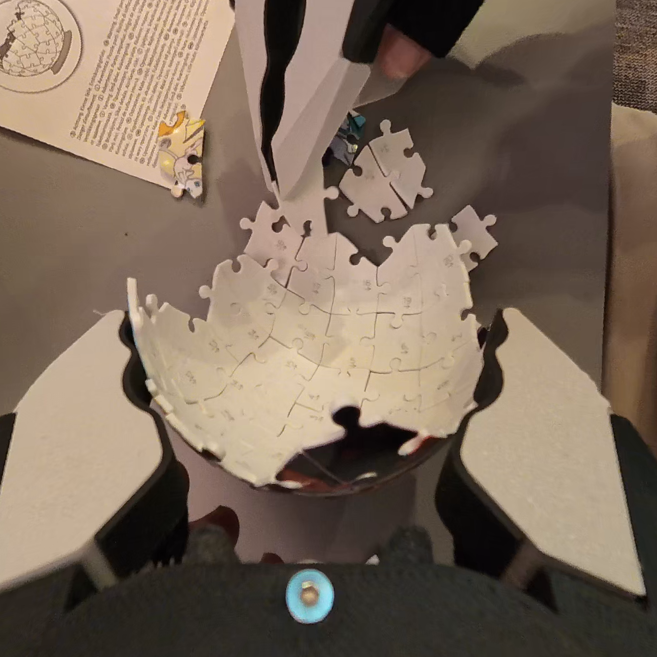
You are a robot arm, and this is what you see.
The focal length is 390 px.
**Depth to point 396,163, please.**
20.3 centimetres

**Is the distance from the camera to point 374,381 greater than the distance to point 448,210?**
no

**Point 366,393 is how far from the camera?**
16.1 centimetres

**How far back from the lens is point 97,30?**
18.7 centimetres

